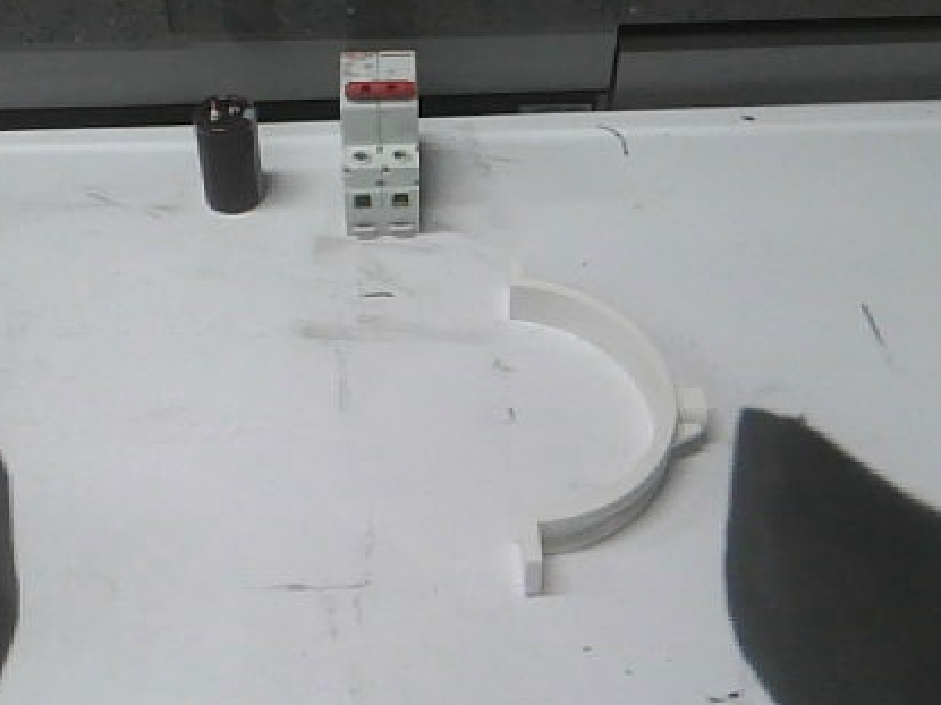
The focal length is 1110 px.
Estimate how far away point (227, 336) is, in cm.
48.0
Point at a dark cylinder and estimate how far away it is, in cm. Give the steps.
Pixel: (225, 121)
Opposite edges: (221, 99), (238, 211)
Apparent size = √((238 - 221)² + (211 - 99)²) = 113 px
Actual size ≈ 5.6 cm
Distance = focal length · actual size / apparent size = 1110 · 5.6 / 113 = 55.0 cm
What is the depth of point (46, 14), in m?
0.54
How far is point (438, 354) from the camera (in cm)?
46.8
